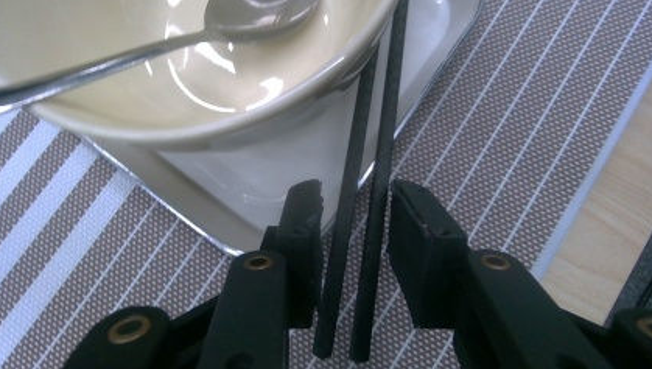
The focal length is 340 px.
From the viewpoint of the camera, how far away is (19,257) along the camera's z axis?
141 millimetres

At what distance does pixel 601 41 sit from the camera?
0.483 feet

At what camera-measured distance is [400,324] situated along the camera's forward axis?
132 millimetres

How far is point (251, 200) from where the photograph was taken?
13.9cm

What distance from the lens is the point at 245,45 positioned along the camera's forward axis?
0.13 metres

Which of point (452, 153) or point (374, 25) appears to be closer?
point (374, 25)

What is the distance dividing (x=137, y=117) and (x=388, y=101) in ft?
0.27

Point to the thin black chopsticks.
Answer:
[378,190]

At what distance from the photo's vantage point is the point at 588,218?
14.7 centimetres

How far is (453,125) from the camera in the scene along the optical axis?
14.4cm

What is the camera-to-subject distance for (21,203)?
145mm

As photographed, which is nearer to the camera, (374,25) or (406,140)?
(374,25)

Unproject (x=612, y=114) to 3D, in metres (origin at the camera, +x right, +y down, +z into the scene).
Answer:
(0.121, -0.030, 0.142)

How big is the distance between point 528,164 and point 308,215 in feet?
0.35

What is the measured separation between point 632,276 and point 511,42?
114 millimetres

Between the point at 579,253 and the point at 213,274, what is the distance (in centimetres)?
15.6

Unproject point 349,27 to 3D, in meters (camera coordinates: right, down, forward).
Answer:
(0.009, -0.060, 0.128)
